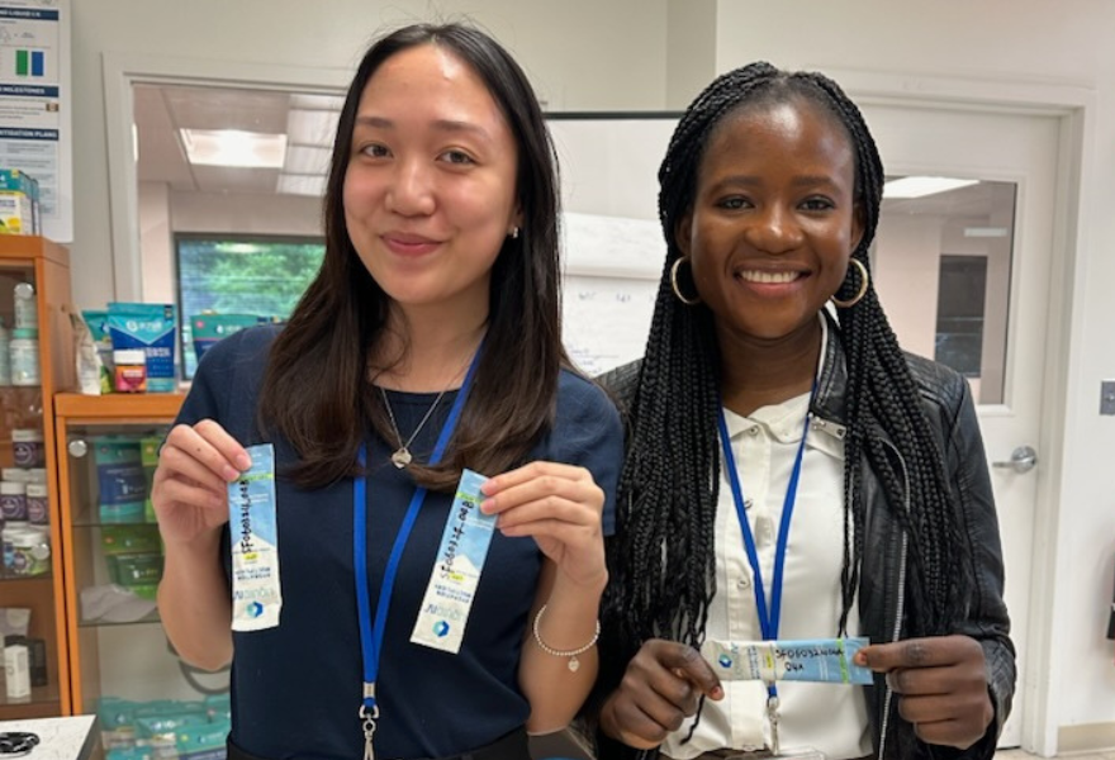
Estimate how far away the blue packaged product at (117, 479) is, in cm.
218.6
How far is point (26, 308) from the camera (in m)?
2.025
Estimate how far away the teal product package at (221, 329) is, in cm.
214.3
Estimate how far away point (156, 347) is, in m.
2.094
